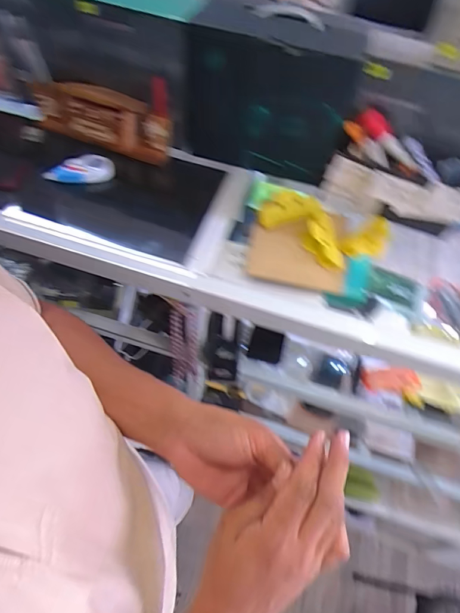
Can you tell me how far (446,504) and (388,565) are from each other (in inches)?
15.41

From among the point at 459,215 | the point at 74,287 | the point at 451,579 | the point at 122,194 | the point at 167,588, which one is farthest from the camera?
the point at 451,579

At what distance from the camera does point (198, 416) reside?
1.178ft

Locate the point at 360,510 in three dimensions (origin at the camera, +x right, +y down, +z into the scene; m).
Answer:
(0.358, 0.562, 1.121)

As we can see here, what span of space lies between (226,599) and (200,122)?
61.5cm

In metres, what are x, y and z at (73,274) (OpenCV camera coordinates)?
(-0.291, -0.060, 0.756)

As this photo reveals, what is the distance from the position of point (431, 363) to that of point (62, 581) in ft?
1.479

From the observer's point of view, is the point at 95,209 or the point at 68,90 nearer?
the point at 68,90

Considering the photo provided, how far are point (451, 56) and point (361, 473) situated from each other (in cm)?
97.7

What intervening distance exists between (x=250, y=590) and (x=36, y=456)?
18.7 cm

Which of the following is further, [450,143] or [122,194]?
[122,194]

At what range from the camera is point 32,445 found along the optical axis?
233 millimetres

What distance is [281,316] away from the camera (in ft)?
1.714

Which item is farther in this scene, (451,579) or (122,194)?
(451,579)

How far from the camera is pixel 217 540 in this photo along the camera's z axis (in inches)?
12.49

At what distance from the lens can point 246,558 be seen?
11.90 inches

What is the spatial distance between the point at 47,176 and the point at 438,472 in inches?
40.13

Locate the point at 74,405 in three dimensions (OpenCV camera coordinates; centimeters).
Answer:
(-11.1, 7.1, 29.1)

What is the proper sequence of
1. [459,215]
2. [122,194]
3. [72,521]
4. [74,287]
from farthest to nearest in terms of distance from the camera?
[122,194]
[74,287]
[459,215]
[72,521]

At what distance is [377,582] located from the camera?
120.2 cm

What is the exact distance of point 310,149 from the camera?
604mm

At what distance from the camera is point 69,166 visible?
0.596 m

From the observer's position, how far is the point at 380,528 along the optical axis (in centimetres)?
135.1
